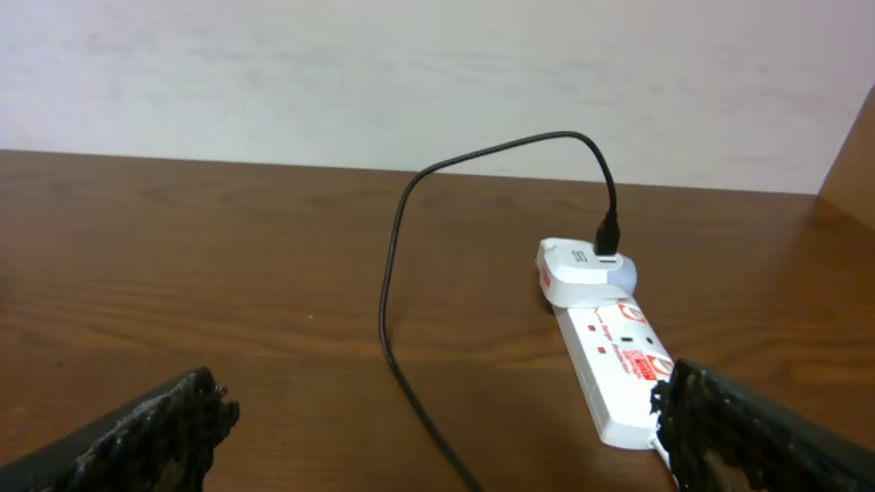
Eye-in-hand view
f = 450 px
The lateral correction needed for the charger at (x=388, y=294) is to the left.
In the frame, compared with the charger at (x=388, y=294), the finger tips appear lower.
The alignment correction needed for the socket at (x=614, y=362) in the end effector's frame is 12 centimeters to the right and 12 centimeters down.
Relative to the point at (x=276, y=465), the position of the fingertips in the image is higher.
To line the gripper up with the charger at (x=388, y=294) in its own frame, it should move 4 centimeters to the left and 13 centimeters down.
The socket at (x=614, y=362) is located 24 centimeters from the end effector's fingertips.
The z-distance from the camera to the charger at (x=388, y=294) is 38 centimeters.
